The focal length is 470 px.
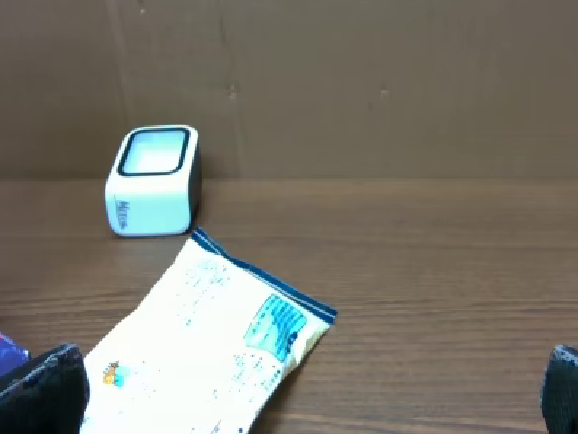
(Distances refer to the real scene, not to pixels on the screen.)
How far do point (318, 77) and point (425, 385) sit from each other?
0.39 metres

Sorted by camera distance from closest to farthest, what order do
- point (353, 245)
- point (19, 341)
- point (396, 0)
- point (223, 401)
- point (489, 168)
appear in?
point (223, 401) < point (19, 341) < point (353, 245) < point (396, 0) < point (489, 168)

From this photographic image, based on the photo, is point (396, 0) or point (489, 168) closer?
point (396, 0)

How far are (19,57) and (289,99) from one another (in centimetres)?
36.1

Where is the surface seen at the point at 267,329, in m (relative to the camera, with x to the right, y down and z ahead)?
(-0.014, 0.075, 0.319)

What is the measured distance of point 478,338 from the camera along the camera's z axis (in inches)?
13.78

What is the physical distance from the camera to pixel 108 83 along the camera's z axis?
0.62 m

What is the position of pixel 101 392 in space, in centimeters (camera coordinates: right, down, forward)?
(-11.0, 10.3, 28.7)

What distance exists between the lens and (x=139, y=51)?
596mm

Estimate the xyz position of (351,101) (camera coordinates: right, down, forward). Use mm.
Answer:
(79, -145, 581)

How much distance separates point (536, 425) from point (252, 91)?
1.532 feet

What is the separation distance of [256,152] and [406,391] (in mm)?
398

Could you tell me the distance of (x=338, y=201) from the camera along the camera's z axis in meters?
0.57

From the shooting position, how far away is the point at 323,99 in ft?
1.92

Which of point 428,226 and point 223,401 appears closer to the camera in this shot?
point 223,401

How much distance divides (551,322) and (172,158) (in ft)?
1.31

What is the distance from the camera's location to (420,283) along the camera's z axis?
1.360 ft

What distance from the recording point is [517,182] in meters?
0.58

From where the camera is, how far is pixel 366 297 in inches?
15.83

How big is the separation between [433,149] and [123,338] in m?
0.43

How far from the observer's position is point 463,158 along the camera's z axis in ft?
1.94

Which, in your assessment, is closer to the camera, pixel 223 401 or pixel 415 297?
pixel 223 401

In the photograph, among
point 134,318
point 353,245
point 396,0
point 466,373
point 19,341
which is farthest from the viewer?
point 396,0
